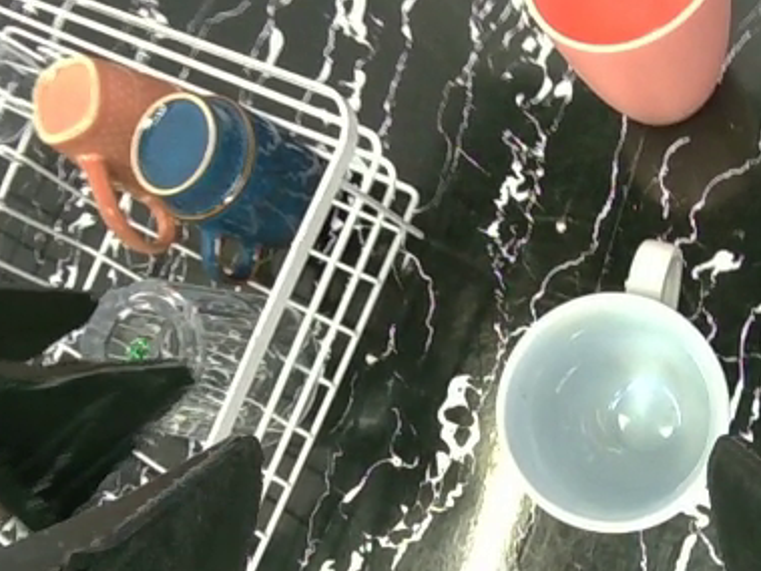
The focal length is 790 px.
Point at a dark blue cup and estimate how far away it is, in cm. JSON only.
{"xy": [235, 175], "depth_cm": 37.0}
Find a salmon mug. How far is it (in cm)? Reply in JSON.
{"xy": [89, 99], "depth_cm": 37.8}
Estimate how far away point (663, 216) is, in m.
0.382
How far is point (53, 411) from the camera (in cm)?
27.6
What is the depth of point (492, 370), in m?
0.406
